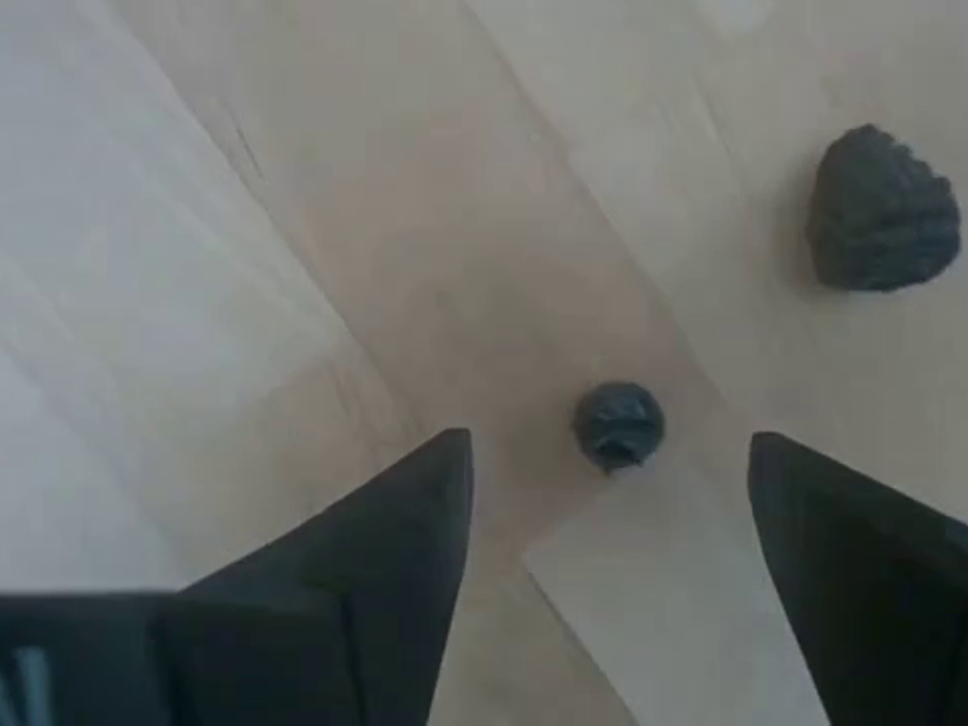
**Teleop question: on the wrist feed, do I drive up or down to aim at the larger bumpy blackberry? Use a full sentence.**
To point straight at the larger bumpy blackberry, the robot's hand shifts in its camera picture up.

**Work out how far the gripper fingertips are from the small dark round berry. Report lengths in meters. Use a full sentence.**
Right now, the small dark round berry is 0.012 m from the gripper tips.

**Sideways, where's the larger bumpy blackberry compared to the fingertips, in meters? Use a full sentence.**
To be in line with the larger bumpy blackberry, the fingertips should slide 0.037 m to the right.

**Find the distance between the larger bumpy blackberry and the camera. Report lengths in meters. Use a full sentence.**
Seen from the camera, the larger bumpy blackberry lies at a depth of 0.095 m.

